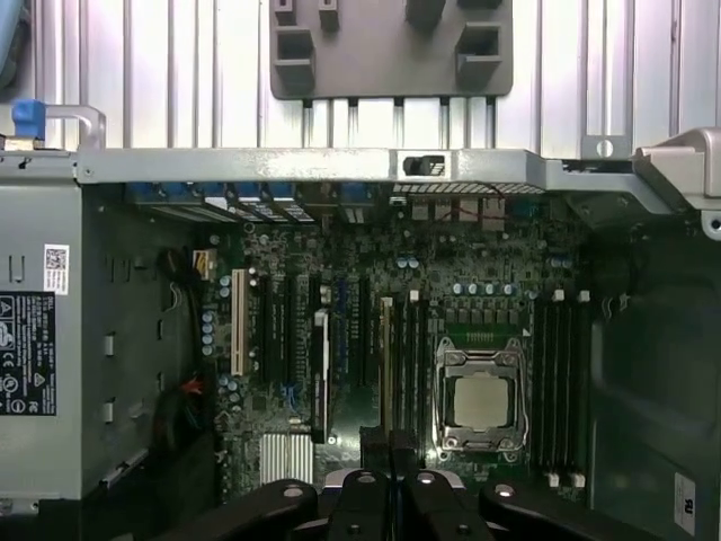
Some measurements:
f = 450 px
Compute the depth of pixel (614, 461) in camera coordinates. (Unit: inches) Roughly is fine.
Approximately 13 inches.
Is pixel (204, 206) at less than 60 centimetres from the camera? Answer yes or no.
Yes.
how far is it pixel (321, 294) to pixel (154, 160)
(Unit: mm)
Approximately 179 millimetres.
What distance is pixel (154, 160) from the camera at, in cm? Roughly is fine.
Approximately 22 centimetres.
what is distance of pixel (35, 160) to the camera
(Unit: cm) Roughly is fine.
Approximately 22 centimetres.
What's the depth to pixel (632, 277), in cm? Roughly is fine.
Approximately 31 centimetres.
